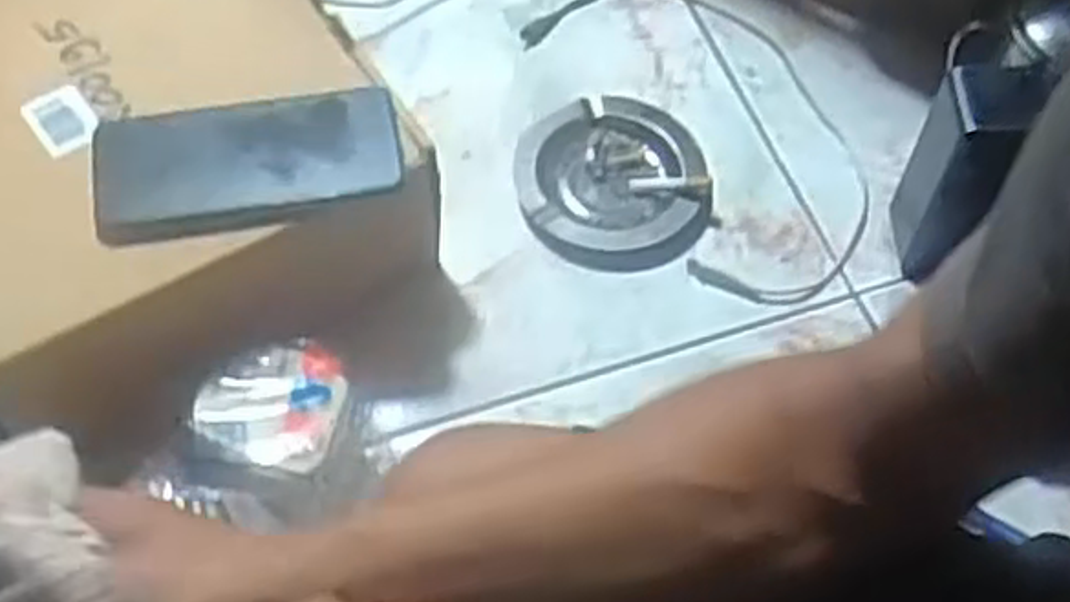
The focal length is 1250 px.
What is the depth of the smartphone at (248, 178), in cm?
64.7
